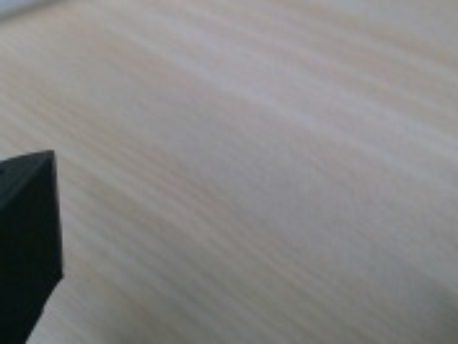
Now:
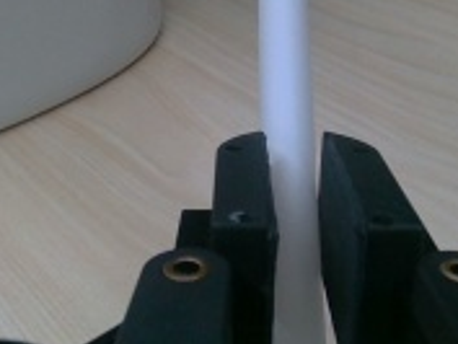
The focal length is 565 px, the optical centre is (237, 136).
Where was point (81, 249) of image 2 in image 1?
out of view
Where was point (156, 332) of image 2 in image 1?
on the gripper
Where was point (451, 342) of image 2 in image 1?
on the gripper
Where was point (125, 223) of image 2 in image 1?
out of view
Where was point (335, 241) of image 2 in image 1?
on the gripper
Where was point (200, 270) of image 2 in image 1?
on the gripper
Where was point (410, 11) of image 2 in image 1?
out of view
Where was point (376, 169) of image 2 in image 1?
on the gripper
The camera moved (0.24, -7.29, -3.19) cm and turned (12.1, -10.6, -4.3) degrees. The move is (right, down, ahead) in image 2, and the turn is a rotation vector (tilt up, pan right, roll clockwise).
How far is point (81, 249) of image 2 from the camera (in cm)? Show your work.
In image 1: out of view, so can't triangulate
Estimated depth ≈ 23.1 cm
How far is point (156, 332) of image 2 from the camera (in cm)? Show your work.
In image 1: it moves with the camera, so can't triangulate
Estimated depth ≈ 5.9 cm
